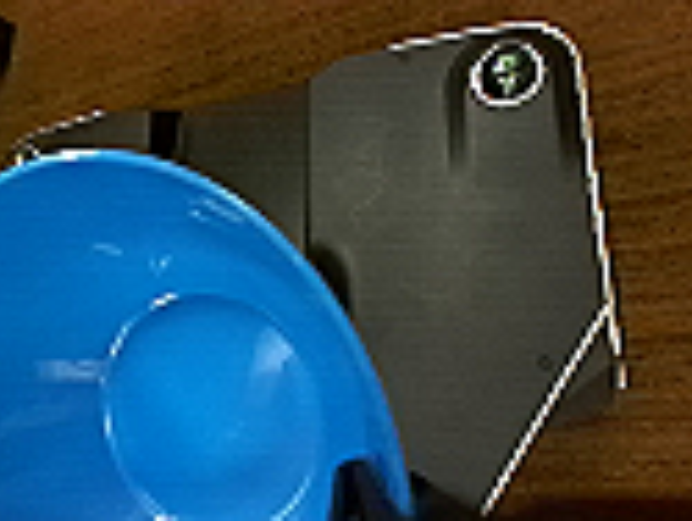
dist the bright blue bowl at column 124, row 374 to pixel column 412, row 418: 27.4 cm.
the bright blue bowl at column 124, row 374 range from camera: 17.8 cm.
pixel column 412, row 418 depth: 40.2 cm.
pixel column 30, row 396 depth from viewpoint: 16.4 cm.
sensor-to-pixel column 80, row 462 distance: 16.9 cm.
